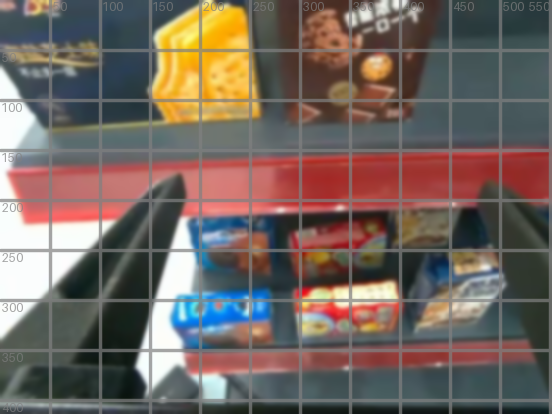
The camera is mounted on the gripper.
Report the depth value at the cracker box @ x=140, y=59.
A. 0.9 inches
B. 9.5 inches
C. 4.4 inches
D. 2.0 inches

B

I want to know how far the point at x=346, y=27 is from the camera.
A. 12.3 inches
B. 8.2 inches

B

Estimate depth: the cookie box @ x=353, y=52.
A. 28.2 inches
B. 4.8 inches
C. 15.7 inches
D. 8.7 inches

D

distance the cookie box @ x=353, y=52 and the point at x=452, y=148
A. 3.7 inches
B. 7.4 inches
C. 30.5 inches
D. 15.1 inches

A

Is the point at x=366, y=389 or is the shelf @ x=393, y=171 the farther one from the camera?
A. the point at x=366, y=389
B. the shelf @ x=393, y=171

A

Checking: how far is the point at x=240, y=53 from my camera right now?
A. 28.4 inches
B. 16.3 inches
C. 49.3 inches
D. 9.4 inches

D

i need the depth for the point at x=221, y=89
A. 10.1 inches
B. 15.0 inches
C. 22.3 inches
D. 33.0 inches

A

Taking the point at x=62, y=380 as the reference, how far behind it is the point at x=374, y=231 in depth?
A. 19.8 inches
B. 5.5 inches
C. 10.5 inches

A

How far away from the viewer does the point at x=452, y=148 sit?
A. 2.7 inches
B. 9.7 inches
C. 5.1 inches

B

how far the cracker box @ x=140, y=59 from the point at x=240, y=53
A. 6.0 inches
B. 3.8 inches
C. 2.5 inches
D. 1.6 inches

C

